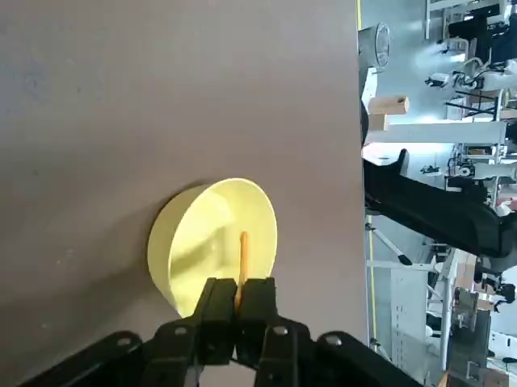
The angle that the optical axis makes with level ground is 39 deg.
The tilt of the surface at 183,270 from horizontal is 13 deg.
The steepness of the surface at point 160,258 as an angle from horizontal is 76 deg.
